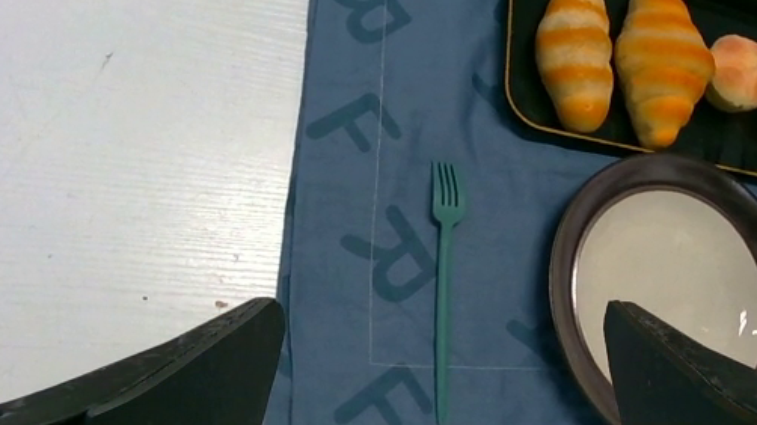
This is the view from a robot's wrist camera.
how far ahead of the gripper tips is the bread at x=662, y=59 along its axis The along-axis distance from the fingertips to the bread at x=662, y=59 works out to 31.4 cm.
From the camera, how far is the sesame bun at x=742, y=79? The range from the camera to the sesame bun at x=742, y=79 is 48.2 cm.
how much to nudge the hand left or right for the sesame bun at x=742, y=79 I need to move sideways to line up with the sesame bun at x=742, y=79, and the move is 23.3 cm to the right.
